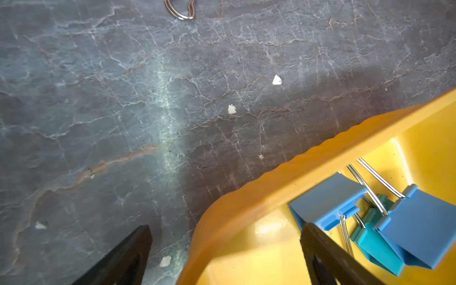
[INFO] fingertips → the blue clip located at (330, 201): 81 mm
